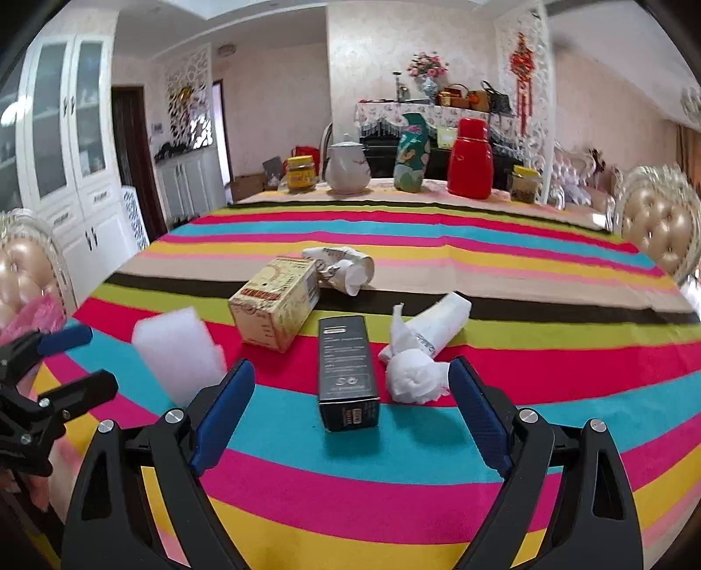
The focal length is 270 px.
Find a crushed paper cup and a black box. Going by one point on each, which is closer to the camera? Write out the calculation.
Crushed paper cup: at (342, 270), depth ~ 29.1 cm
Black box: at (346, 373), depth ~ 17.3 cm
Depths: 17.3 < 29.1
Closer: black box
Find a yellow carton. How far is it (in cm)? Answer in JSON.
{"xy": [276, 303], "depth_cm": 22.4}
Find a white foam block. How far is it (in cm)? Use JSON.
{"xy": [175, 351], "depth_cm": 15.2}
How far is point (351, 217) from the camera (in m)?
0.540
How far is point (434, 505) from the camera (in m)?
0.121
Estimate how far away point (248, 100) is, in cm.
310.1
